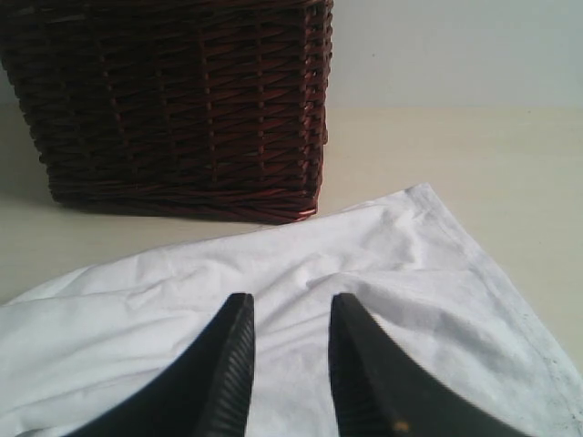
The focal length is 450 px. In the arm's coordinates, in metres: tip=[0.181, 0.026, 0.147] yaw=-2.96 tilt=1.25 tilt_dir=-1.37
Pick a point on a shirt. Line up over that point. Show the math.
Shirt: at (364, 264)
Where the gripper would land: below the image
Error right in the image ≈ 0.062 m
Error up in the image ≈ 0.194 m
Image right, in the arm's axes = (cos(yaw), sin(yaw)) = (cos(-2.96), sin(-2.96)) = (-0.984, -0.181)
Image up, in the arm's axes = (-sin(yaw), cos(yaw)) = (0.181, -0.984)
Move = error right × image right + error up × image up = 0.062 × (-0.984, -0.181) + 0.194 × (0.181, -0.984) = (-0.026, -0.202) m
New position = tip + move = (0.181, 0.026) + (-0.026, -0.202) = (0.155, -0.176) m
Length of the move = √((-0.026)² + (-0.202)²) = 0.204 m
Lined up already (within 0.02 m)? 0.204 ≥ 0.02, so no
